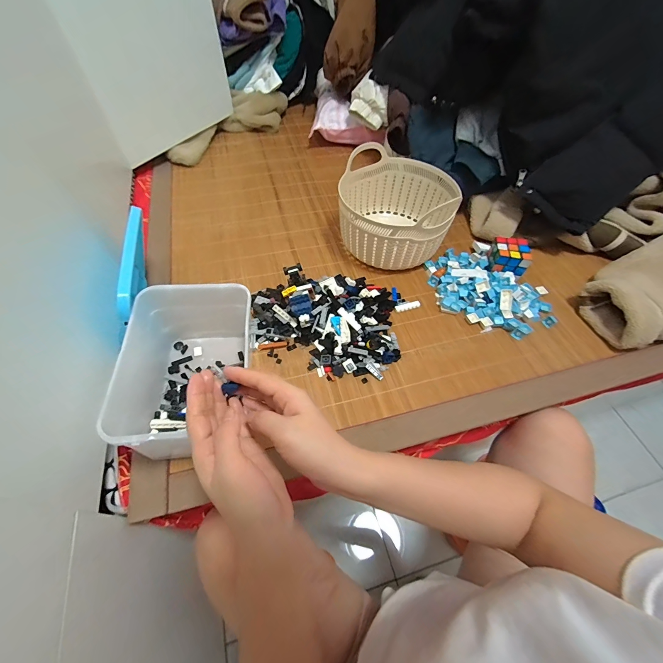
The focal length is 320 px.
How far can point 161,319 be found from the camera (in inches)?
18.99

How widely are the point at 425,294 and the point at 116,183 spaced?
0.688m

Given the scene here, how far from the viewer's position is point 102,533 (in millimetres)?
346

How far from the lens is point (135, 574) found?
0.382m

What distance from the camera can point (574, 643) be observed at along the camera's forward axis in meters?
0.205

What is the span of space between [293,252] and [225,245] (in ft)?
0.464

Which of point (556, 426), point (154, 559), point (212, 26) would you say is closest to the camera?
point (154, 559)

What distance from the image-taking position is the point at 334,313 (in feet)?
1.782

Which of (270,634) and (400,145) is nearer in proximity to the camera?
(270,634)

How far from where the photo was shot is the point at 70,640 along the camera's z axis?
0.911 feet

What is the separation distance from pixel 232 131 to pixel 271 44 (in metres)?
0.251

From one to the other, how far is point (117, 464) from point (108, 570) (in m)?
0.120

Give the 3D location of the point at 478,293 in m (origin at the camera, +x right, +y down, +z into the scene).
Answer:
(0.274, -0.072, 0.595)

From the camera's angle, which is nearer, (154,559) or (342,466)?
(342,466)

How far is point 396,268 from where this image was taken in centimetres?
61.9

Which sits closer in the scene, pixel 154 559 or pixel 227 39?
pixel 154 559

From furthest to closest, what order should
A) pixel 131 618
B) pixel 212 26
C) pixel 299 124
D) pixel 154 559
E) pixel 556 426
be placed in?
pixel 299 124 → pixel 212 26 → pixel 556 426 → pixel 154 559 → pixel 131 618

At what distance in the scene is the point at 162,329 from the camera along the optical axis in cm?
48.9

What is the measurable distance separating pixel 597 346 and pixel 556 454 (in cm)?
21.8

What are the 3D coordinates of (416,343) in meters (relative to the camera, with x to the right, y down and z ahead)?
(0.145, 0.021, 0.545)

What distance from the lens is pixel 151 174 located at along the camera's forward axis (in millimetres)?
802

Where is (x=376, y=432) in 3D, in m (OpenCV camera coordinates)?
(0.063, 0.142, 0.447)

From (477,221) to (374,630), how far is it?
0.744 metres
